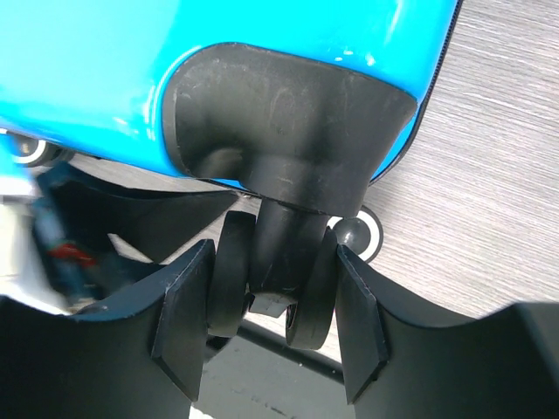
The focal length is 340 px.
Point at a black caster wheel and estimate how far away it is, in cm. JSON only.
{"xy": [228, 285], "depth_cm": 12.4}
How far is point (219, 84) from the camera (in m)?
0.10
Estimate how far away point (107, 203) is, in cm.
18.9
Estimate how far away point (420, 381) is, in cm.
6.1
